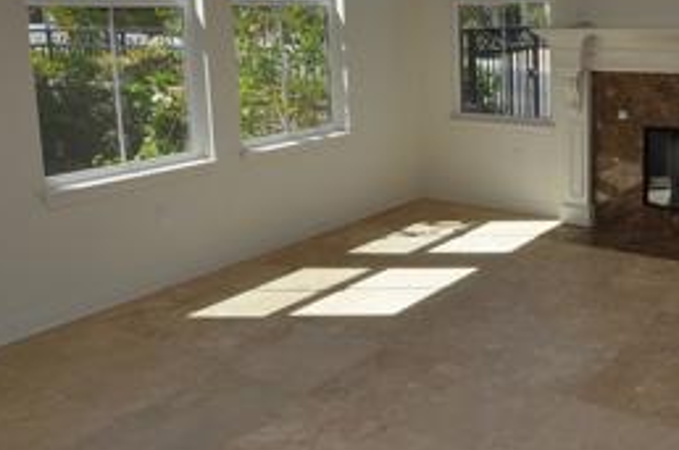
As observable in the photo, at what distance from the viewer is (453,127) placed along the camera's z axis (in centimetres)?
567

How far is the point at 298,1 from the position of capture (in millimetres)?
4906

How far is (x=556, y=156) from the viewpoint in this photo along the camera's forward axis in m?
5.09

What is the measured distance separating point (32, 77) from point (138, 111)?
0.57 metres

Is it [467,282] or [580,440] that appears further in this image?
[467,282]

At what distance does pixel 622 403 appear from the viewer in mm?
2777

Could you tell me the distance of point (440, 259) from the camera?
15.0 feet

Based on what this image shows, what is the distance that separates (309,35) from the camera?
5043 mm

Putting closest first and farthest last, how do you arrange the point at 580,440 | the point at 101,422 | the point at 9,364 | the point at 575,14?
the point at 580,440
the point at 101,422
the point at 9,364
the point at 575,14

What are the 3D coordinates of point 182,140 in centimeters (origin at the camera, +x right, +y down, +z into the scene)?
(-84, -51, 457)

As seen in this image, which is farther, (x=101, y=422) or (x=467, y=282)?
(x=467, y=282)

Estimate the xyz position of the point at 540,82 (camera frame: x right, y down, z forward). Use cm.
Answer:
(145, -102, 512)

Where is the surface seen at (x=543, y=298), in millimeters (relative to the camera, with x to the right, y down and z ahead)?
(1069, 387, 3821)

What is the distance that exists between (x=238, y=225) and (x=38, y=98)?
1.34 meters

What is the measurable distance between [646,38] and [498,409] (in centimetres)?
269

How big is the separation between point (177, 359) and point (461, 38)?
309 centimetres

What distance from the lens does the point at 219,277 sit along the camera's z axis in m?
4.63

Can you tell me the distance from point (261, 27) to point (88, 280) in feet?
5.67

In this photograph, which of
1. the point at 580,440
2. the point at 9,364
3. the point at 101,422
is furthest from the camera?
the point at 9,364

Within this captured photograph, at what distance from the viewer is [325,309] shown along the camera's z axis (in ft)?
13.2

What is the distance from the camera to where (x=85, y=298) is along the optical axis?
425cm

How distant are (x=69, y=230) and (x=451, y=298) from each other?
190 cm

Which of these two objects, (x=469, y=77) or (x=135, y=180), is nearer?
(x=135, y=180)
